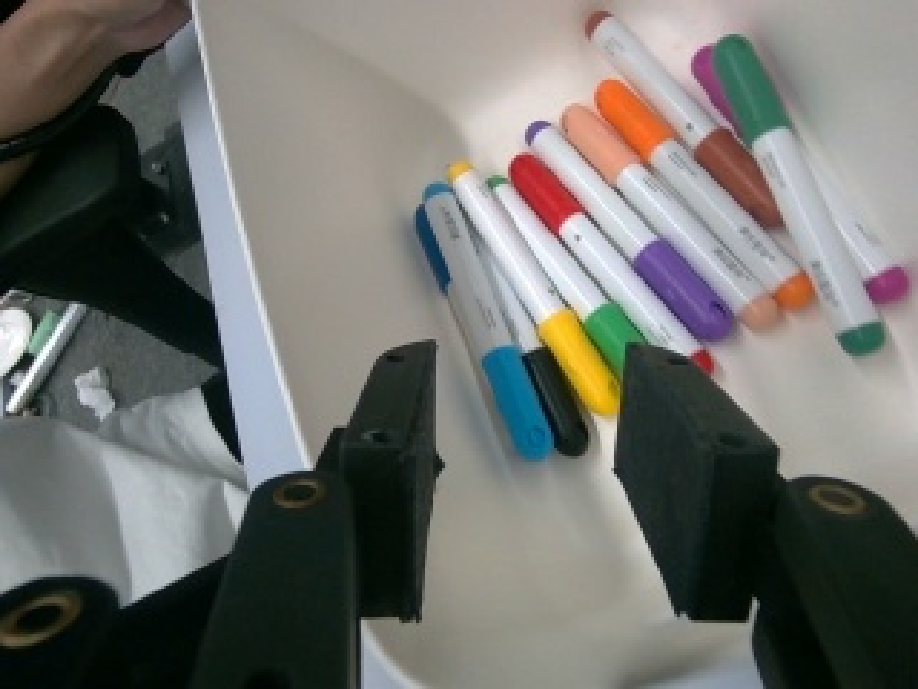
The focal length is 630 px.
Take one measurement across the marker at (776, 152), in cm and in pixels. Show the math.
True size ~ 13.5 cm
Edges: (724, 38), (868, 351)
Apparent size = sqrt((868 - 724)**2 + (351 - 38)**2) = 345 px
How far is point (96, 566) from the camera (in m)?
0.375
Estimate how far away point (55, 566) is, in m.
0.361
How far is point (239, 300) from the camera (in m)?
0.360
